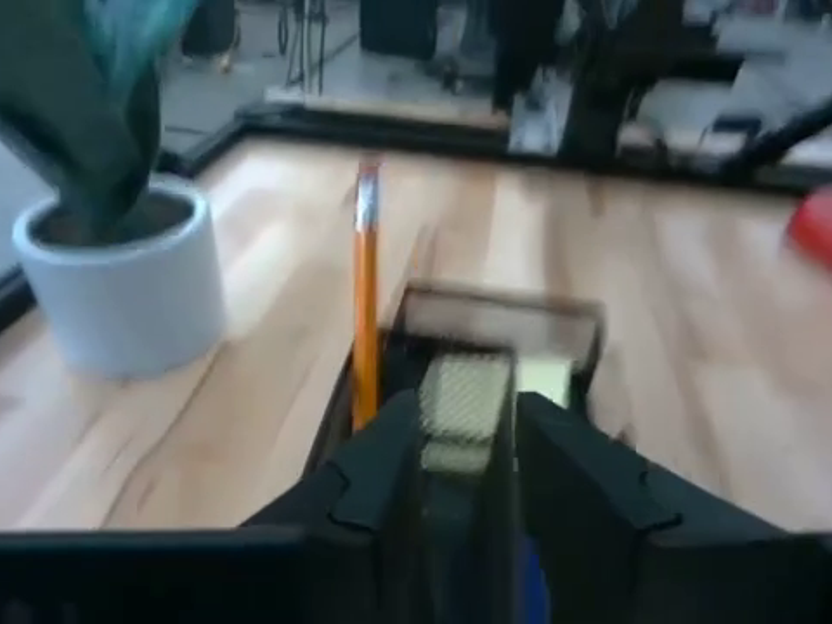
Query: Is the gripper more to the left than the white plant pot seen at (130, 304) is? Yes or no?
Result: No
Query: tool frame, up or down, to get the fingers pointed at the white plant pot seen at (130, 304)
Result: Down
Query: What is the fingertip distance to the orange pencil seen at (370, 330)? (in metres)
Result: 0.069 m
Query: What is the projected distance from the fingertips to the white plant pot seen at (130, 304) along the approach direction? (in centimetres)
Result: 17.1 cm
